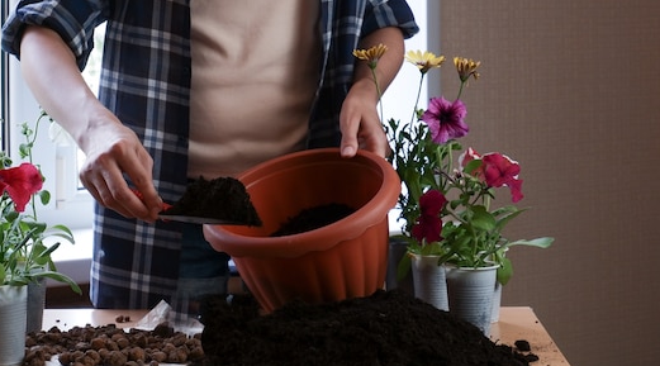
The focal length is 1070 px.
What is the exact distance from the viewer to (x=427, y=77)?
2.45m

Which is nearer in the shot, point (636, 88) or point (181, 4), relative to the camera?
point (181, 4)

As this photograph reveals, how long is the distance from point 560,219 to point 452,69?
0.46m

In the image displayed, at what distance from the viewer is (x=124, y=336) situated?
1284mm

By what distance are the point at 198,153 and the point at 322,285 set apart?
0.38 m

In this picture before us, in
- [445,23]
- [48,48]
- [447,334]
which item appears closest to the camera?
[447,334]

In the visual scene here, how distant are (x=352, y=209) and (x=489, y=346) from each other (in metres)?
0.26

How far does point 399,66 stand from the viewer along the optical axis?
160cm

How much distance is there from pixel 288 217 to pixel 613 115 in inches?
56.4

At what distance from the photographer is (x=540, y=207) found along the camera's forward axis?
253 centimetres

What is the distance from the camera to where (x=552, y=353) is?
4.13 ft

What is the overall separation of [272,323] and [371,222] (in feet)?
0.52

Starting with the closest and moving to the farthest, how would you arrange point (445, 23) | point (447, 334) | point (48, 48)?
1. point (447, 334)
2. point (48, 48)
3. point (445, 23)

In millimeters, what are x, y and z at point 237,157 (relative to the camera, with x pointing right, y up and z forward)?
(-131, 36, 1511)

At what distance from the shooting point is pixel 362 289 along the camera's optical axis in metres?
1.25

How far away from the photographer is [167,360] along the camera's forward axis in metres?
1.21

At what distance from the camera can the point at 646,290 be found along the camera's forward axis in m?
2.67

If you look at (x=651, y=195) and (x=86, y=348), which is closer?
(x=86, y=348)

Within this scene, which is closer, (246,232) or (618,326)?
(246,232)

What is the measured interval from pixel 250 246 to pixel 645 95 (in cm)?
169

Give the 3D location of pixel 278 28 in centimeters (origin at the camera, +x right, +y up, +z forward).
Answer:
(-7, 22, 153)

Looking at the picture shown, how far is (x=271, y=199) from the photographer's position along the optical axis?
137 cm

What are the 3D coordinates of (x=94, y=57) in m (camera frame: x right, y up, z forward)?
(-0.55, 0.30, 2.52)
